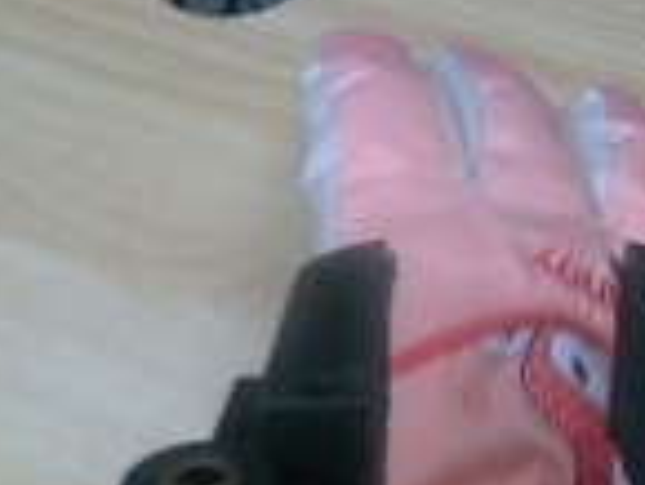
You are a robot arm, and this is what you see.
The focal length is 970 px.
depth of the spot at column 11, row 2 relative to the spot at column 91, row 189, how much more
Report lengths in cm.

Something like 5.0 cm.

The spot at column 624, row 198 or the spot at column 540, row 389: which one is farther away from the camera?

The spot at column 624, row 198 is deeper.

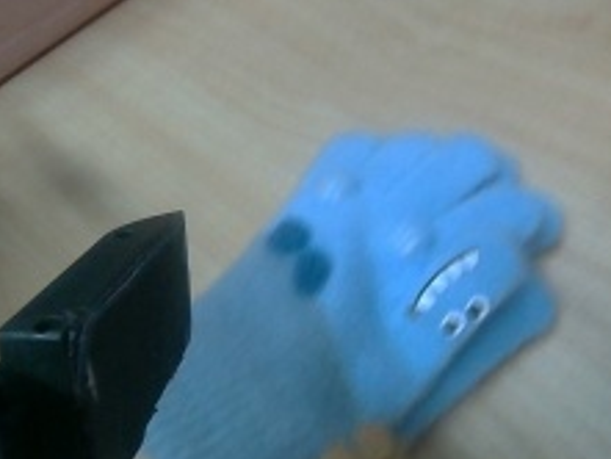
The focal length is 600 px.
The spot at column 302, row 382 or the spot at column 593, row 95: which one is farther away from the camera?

The spot at column 593, row 95 is deeper.

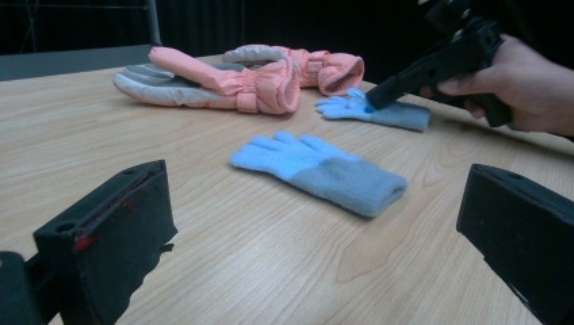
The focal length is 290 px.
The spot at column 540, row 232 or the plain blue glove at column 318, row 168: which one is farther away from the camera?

The plain blue glove at column 318, row 168 is deeper.

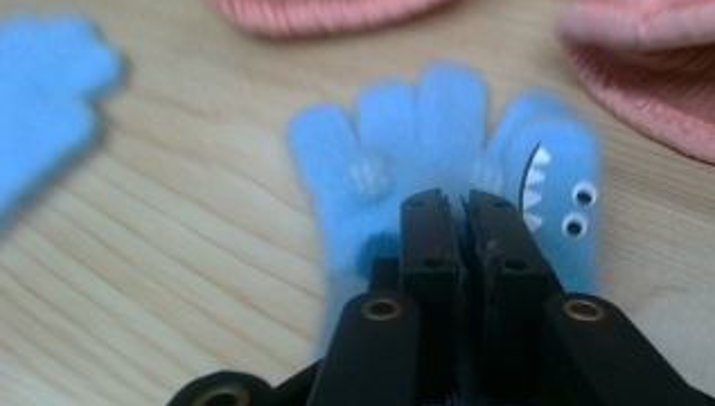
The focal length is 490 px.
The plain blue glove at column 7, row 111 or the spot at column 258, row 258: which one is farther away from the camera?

The plain blue glove at column 7, row 111 is deeper.

